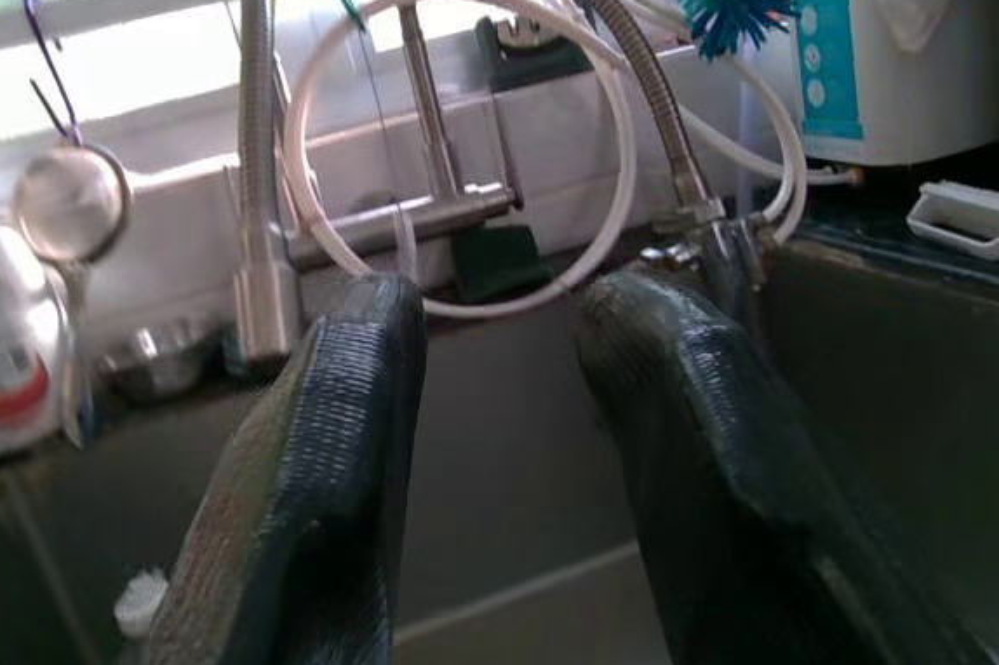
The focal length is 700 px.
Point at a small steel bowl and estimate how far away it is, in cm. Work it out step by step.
Pixel: (160, 361)
Opposite edges: (101, 375), (213, 350)
Size in pixels = sqrt((213 - 101)**2 + (375 - 350)**2) = 115 px
Physical size ~ 7.0 cm
Distance = focal length * physical size / size in pixels = 700 * 7.0 / 115 = 42.6 cm
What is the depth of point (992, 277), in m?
0.330
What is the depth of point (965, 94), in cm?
41.4
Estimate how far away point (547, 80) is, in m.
0.542
